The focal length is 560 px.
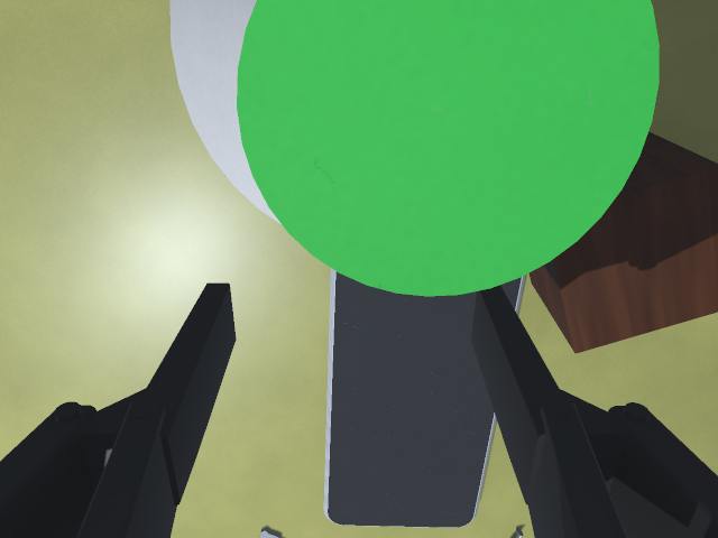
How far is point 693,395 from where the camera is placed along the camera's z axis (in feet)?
0.809

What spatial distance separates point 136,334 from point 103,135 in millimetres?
82

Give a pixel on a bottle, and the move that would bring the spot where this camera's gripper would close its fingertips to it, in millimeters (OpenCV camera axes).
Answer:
(423,126), offset (6, -24, -128)

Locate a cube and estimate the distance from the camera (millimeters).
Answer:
(641,254), 162 millimeters

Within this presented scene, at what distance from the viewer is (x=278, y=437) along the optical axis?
255mm

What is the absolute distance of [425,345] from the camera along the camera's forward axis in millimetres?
223

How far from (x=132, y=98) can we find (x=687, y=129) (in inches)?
7.52

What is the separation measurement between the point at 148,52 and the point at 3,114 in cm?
5.6

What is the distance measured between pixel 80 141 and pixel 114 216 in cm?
2.9

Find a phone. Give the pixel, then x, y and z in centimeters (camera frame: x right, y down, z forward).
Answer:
(405, 408), at (2.0, 6.0, 23.7)

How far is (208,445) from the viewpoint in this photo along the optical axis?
25.6 centimetres

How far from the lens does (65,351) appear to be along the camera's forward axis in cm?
23.2

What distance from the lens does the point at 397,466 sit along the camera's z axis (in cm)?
25.2

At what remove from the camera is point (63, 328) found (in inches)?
8.94

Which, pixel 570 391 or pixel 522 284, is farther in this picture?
pixel 570 391

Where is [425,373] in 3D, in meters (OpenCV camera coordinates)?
(0.028, 0.043, 0.229)

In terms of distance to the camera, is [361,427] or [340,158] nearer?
[340,158]

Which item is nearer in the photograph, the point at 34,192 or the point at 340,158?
the point at 340,158

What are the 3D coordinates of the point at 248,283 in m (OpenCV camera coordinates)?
(-0.043, 0.006, 0.219)

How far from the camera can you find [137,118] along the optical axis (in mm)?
190
